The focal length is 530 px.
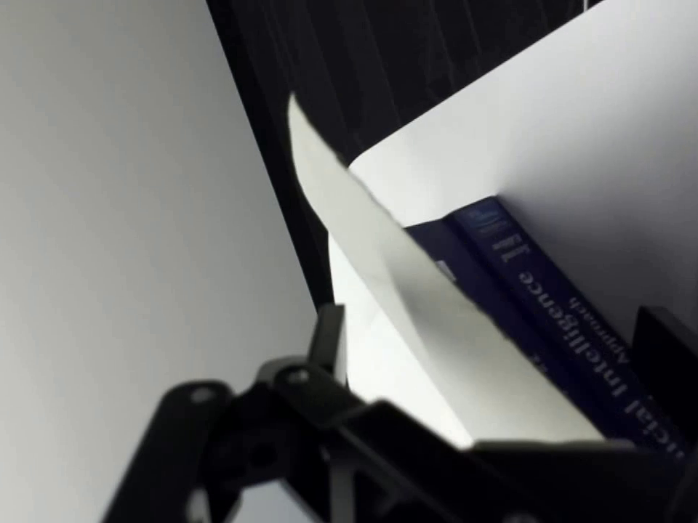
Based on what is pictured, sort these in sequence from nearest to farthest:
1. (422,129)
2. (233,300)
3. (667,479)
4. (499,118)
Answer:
(667,479) → (499,118) → (422,129) → (233,300)

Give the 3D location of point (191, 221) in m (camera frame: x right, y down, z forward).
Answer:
(-0.612, -0.155, 2.141)

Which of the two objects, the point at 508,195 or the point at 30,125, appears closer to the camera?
the point at 508,195

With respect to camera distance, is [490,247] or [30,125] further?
[30,125]

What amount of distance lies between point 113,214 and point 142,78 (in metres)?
0.532

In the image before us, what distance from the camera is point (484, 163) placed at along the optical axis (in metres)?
0.313

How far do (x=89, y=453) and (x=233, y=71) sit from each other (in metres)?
1.556

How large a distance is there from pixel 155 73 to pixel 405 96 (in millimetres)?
1128

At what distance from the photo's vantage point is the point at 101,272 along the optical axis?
1.933 meters

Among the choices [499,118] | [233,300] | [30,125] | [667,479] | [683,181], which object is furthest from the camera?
[233,300]

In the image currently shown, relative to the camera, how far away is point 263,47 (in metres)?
2.067

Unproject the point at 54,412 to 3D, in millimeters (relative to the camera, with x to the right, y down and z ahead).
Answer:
(-961, 496, 1825)

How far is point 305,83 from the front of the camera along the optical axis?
1.892 m

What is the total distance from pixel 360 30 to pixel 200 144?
3.037 feet

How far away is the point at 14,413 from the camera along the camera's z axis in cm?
175.7

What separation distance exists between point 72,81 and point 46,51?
0.115 m

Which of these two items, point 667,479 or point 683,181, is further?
point 683,181

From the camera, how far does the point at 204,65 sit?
221.7cm

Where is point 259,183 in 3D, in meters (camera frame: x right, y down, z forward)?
(-0.379, -0.336, 2.330)

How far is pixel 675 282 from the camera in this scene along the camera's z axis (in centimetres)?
24.1

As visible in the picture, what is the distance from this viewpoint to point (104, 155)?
1969 mm

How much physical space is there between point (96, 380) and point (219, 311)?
49.4 cm

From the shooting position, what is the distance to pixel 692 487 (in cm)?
7.2
